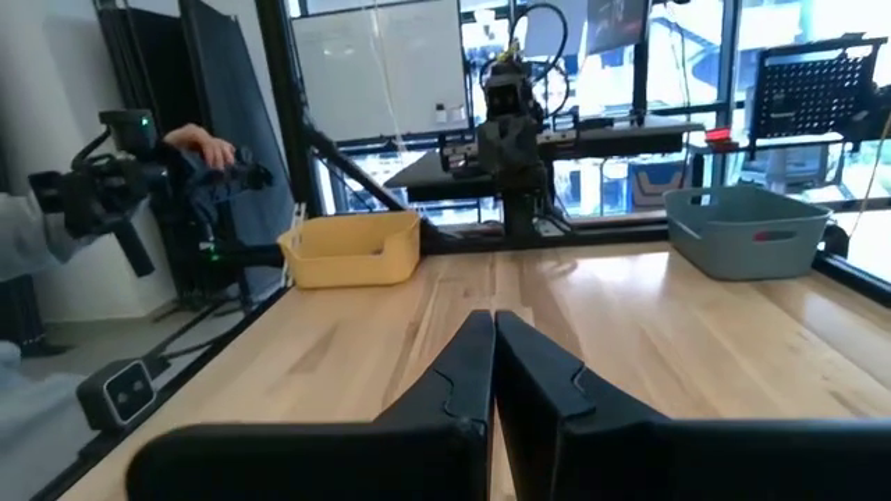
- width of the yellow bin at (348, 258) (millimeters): 196
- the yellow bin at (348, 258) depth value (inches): 25
